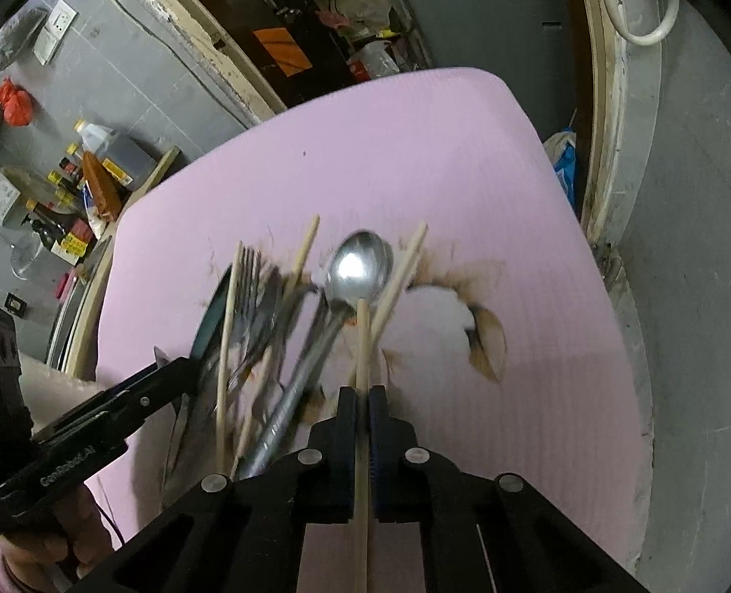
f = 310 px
Which would the camera see as farther away: the point at 365,90 or the point at 364,339?
point at 365,90
depth from camera for the point at 312,347
Give it in centimetres.
15.0
Of the point at 526,456 and the point at 278,499, which has the smaller depth?
point at 278,499
What's the camera's distance to the point at 521,209? Give it in centimetres.
13.1
Distance of the point at 561,411 from the lens? Give it in centimetres.
9.0
How far off is the point at 312,347 from the point at 365,90? Give it in centimetres.
22.9
